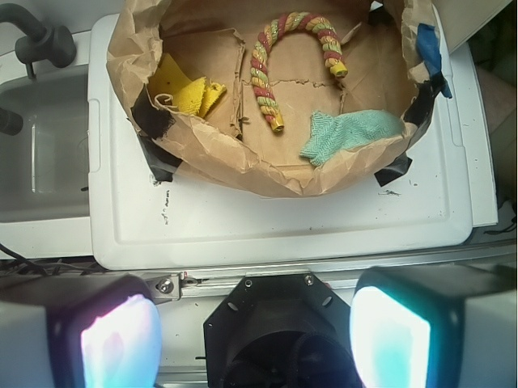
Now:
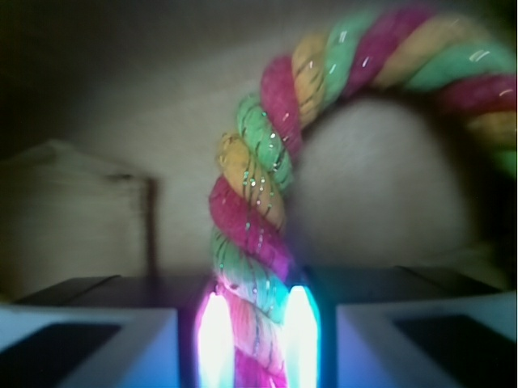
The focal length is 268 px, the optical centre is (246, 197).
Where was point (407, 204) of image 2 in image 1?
[311, 61]
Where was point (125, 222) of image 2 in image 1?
[232, 51]
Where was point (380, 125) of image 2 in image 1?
[307, 40]
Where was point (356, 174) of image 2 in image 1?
[299, 51]
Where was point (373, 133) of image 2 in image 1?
[305, 42]
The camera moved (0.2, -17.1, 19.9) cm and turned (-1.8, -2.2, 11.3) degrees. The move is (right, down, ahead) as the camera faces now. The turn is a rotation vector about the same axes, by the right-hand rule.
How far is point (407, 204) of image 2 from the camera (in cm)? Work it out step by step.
Same point in image 1: (311, 61)
Lens distortion: small
Corrected for the turn = (311, 61) rotated by (1.8, 2.2, -11.3) degrees = (294, 38)
Disparity in y = 38 − 204 = -166 px
Pixels from centre = 38 − 197 = -159 px
Depth = (focal length × move down − pixels from centre × move ahead) ÷ disparity = (268 × (-17.1) − (-159) × 19.9) ÷ (-166) = (-4582.8 − (-3164.1)) ÷ (-166) = -1418.7 ÷ (-166) = 8.5 cm
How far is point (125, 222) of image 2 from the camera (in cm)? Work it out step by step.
Same point in image 1: (232, 51)
Lens distortion: small
Corrected for the turn = (232, 51) rotated by (1.8, 2.2, -11.3) degrees = (213, 45)
Disparity in y = 45 − 222 = -177 px
Pixels from centre = 45 − 197 = -152 px
Depth = (focal length × move down − pixels from centre × move ahead) ÷ disparity = (268 × (-17.1) − (-152) × 19.9) ÷ (-177) = (-4582.8 − (-3024.8)) ÷ (-177) = -1558 ÷ (-177) = 8.8 cm
